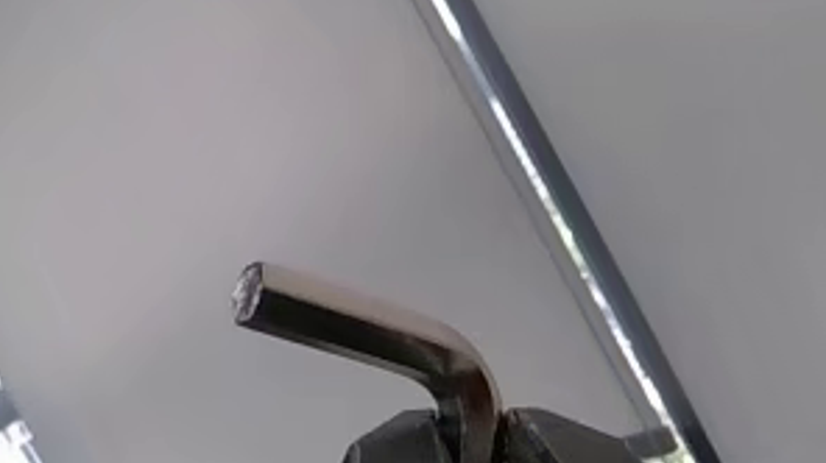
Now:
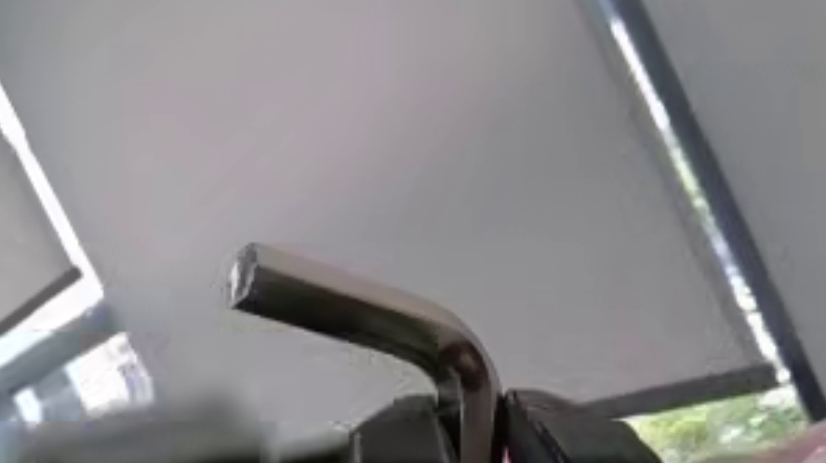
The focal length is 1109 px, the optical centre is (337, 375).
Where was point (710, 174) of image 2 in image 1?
[595, 248]
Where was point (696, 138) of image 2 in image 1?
[579, 212]
